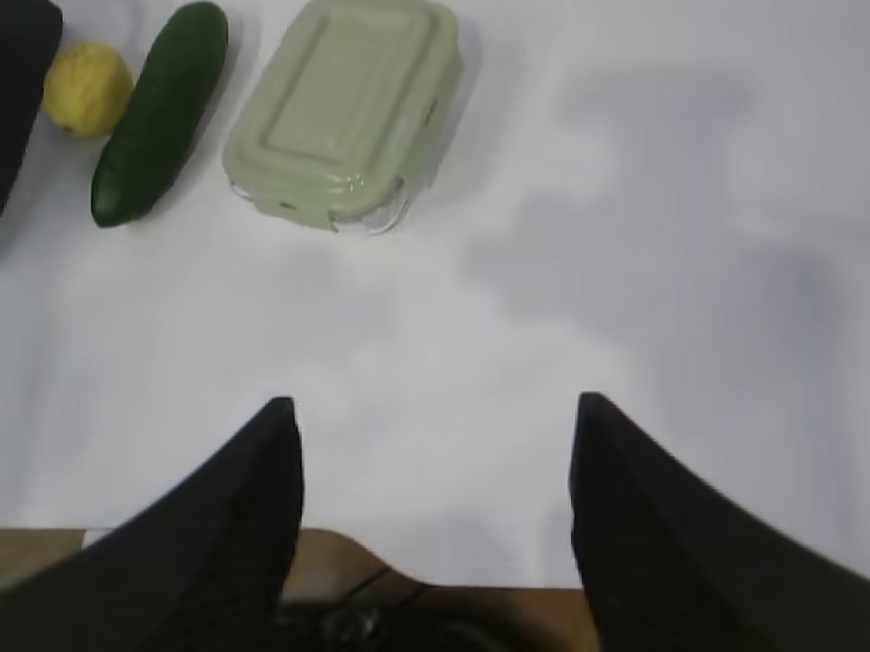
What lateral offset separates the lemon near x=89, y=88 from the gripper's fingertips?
Left 21.2 cm.
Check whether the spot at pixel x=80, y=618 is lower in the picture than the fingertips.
Yes.
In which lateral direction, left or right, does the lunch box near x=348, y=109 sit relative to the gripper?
Left.
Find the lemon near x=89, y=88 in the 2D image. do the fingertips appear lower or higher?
Lower.
